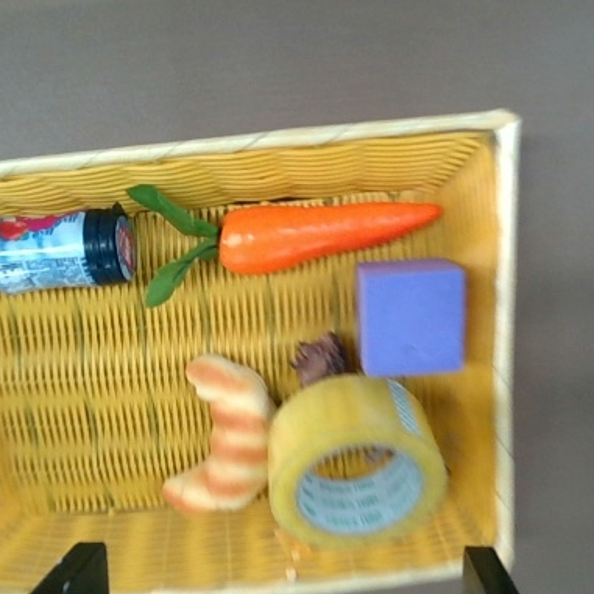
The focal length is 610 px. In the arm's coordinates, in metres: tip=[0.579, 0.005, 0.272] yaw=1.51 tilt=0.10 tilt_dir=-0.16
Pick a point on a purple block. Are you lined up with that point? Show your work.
Purple block: at (412, 300)
Going straight down, the gripper lands at: (314, 355)
Offset right in the picture ≈ 0.060 m
Offset up in the picture ≈ 0.041 m
Picture right, in the arm's axes = (cos(yaw), sin(yaw)) = (cos(1.51), sin(1.51)) = (0.061, 0.998)
Picture up, in the arm's axes = (-sin(yaw), cos(yaw)) = (-0.998, 0.061)
Move = offset right × picture right + offset up × picture up = 0.060 × (0.061, 0.998) + 0.041 × (-0.998, 0.061) = (-0.037, 0.062) m
New position = tip + move = (0.579, 0.005) + (-0.037, 0.062) = (0.542, 0.067) m
Length of the move = √((-0.037)² + 0.062²) = 0.072 m
Lined up (within 0.02 m)? 0.072 ≥ 0.02, so no
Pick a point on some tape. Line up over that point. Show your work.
Tape: at (356, 466)
Going straight down, the gripper lands at: (314, 355)
Offset right in the picture ≈ 0.029 m
Offset up in the picture ≈ -0.090 m
Picture right, in the arm's axes = (cos(yaw), sin(yaw)) = (cos(1.51), sin(1.51)) = (0.061, 0.998)
Picture up, in the arm's axes = (-sin(yaw), cos(yaw)) = (-0.998, 0.061)
Move = offset right × picture right + offset up × picture up = 0.029 × (0.061, 0.998) + (-0.090) × (-0.998, 0.061) = (0.092, 0.023) m
New position = tip + move = (0.579, 0.005) + (0.092, 0.023) = (0.671, 0.028) m
Length of the move = √(0.092² + 0.023²) = 0.095 m
Lined up to begin with (within 0.02 m)? 0.095 ≥ 0.02, so no
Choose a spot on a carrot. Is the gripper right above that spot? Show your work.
Carrot: at (259, 237)
Going straight down, the gripper lands at: (314, 355)
Offset right in the picture ≈ -0.031 m
Offset up in the picture ≈ 0.077 m
Picture right, in the arm's axes = (cos(yaw), sin(yaw)) = (cos(1.51), sin(1.51)) = (0.061, 0.998)
Picture up, in the arm's axes = (-sin(yaw), cos(yaw)) = (-0.998, 0.061)
Move = offset right × picture right + offset up × picture up = -0.031 × (0.061, 0.998) + 0.077 × (-0.998, 0.061) = (-0.079, -0.026) m
New position = tip + move = (0.579, 0.005) + (-0.079, -0.026) = (0.500, -0.021) m
Length of the move = √((-0.079)² + (-0.026)²) = 0.083 m
Lined up (within 0.02 m)? 0.083 ≥ 0.02, so no
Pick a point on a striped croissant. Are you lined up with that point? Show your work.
Striped croissant: at (228, 479)
Going straight down, the gripper lands at: (314, 355)
Offset right in the picture ≈ -0.060 m
Offset up in the picture ≈ -0.085 m
Picture right, in the arm's axes = (cos(yaw), sin(yaw)) = (cos(1.51), sin(1.51)) = (0.061, 0.998)
Picture up, in the arm's axes = (-sin(yaw), cos(yaw)) = (-0.998, 0.061)
Move = offset right × picture right + offset up × picture up = -0.060 × (0.061, 0.998) + (-0.085) × (-0.998, 0.061) = (0.081, -0.065) m
New position = tip + move = (0.579, 0.005) + (0.081, -0.065) = (0.660, -0.060) m
Length of the move = √(0.081² + (-0.065)²) = 0.104 m
Lined up (within 0.02 m)? 0.104 ≥ 0.02, so no
